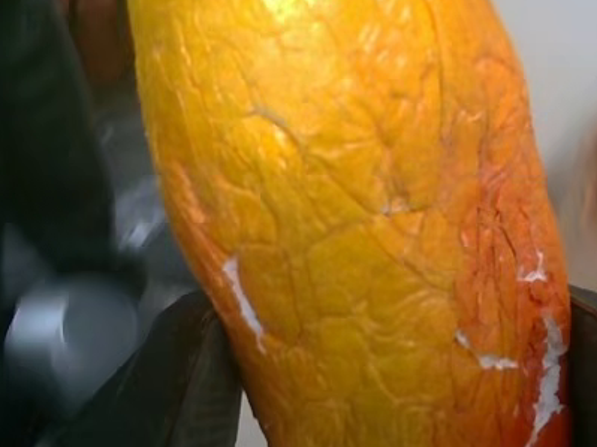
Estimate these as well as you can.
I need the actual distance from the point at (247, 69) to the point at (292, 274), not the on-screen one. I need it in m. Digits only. 0.023
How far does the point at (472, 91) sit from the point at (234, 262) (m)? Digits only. 0.033
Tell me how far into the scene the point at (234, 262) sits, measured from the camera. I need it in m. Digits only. 0.068
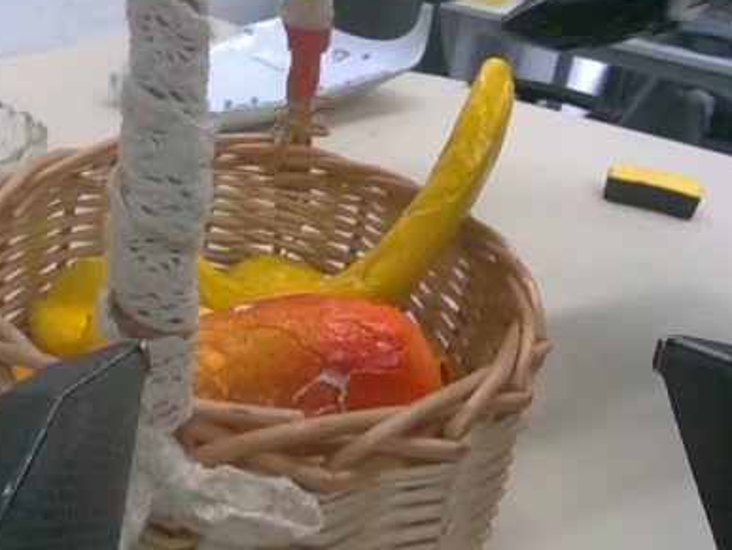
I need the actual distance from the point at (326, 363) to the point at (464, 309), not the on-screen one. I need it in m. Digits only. 0.094
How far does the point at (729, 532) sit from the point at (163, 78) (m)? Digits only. 0.106
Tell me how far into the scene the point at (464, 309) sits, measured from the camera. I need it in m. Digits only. 0.289
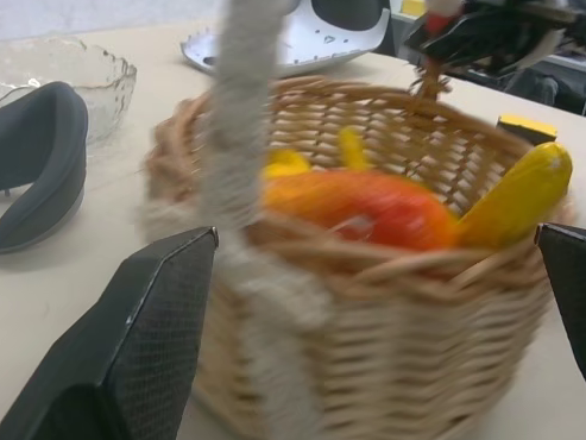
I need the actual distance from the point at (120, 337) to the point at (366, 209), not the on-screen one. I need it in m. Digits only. 0.143
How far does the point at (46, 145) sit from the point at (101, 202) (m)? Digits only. 0.052
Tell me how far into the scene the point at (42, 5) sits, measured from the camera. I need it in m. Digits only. 0.641
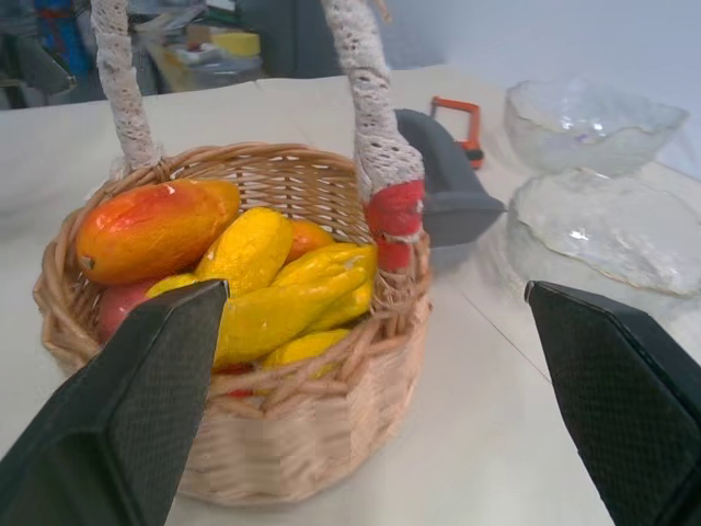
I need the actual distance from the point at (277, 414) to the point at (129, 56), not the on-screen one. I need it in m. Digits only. 0.194
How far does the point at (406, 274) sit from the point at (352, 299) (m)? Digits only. 0.064
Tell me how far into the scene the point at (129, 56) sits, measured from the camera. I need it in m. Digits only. 0.221
